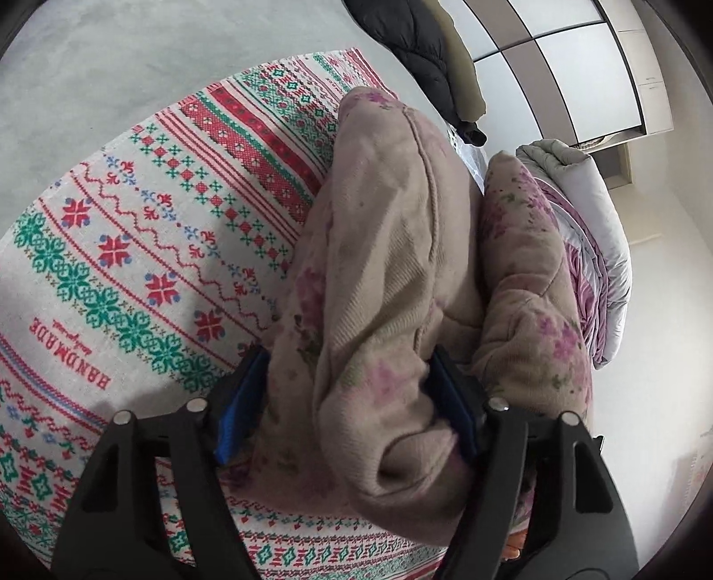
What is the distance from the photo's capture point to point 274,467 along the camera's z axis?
0.083m

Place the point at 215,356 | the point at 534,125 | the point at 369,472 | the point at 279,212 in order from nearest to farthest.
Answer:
the point at 369,472 → the point at 215,356 → the point at 279,212 → the point at 534,125

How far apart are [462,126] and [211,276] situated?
2.622ft

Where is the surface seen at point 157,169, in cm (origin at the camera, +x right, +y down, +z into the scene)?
(-8.9, -5.3, 9.9)

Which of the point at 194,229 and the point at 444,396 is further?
the point at 194,229

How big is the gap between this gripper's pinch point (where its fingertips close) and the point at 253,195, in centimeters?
9.8

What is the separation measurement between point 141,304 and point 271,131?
13.5 cm

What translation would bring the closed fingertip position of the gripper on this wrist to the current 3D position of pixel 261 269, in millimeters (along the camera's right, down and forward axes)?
(-43, -41, 8)

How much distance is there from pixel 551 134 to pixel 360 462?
243.3 cm

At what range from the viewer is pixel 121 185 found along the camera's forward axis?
0.085m

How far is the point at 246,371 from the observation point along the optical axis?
88 mm

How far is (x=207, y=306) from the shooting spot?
0.112 m

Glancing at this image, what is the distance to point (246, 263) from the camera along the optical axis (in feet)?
0.432

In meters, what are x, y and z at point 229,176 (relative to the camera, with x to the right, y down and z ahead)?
(-0.063, -0.057, 0.131)

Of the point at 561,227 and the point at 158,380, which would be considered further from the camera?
the point at 561,227

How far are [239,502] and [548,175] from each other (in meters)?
0.966

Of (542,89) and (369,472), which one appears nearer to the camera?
(369,472)

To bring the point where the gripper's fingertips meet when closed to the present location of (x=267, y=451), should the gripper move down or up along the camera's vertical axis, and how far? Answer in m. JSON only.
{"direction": "down", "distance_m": 0.028}

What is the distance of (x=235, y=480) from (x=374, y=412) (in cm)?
7.7

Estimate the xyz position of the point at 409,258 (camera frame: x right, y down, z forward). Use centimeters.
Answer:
(2.1, -0.8, 8.9)

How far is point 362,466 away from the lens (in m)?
0.061

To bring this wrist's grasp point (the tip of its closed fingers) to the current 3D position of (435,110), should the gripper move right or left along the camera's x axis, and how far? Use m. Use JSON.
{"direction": "right", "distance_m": 0.227}

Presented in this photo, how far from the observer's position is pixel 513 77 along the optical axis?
1.255m

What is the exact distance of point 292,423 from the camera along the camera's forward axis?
0.086 meters

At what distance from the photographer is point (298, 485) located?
8.3cm

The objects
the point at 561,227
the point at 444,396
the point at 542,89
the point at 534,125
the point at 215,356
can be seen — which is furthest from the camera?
the point at 534,125

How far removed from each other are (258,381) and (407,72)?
69.8 centimetres
